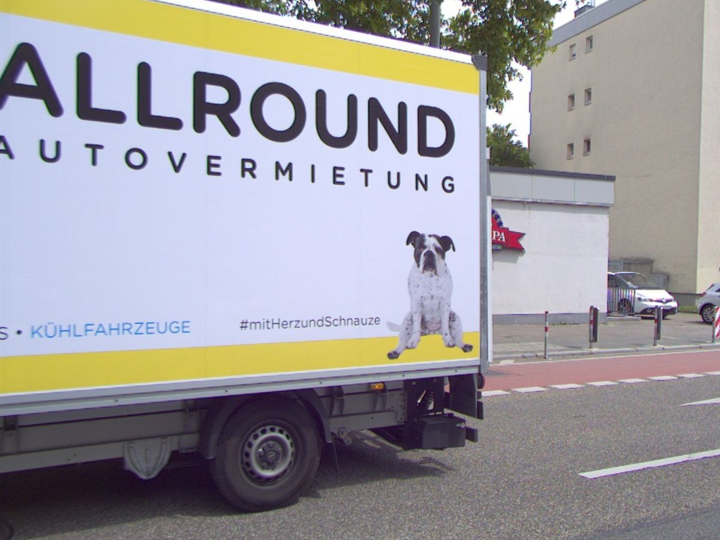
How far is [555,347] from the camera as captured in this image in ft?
41.6

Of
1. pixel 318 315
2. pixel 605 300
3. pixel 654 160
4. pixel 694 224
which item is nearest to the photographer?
pixel 318 315

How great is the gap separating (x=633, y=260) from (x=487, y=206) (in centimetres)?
2862

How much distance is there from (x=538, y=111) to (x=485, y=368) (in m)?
2.06

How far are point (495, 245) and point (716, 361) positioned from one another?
28.7ft

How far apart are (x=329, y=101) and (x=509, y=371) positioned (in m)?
2.60

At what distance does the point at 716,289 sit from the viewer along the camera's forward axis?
19.7 meters

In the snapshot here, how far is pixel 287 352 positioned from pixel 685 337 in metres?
14.0

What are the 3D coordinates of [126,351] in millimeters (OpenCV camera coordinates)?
(-1311, 441, 3331)

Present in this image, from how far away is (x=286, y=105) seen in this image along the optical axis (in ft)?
12.5

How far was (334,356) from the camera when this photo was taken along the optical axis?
391 centimetres

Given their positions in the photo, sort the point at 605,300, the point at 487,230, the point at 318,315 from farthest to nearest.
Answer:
1. the point at 605,300
2. the point at 487,230
3. the point at 318,315

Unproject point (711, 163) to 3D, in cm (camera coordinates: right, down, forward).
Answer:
(1626, -475, 2750)

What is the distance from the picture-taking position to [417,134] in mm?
4282

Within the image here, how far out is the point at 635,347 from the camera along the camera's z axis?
13.1m

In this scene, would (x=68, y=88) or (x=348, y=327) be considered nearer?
(x=68, y=88)

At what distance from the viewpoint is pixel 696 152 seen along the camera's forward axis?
27.1m

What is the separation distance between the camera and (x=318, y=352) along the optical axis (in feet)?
12.6

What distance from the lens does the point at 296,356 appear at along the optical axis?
378cm

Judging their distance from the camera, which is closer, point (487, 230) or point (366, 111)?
point (366, 111)

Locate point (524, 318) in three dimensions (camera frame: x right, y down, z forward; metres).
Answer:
(1.27, 0.36, 4.60)

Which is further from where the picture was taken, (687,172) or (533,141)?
(687,172)

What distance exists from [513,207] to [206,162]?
2379mm
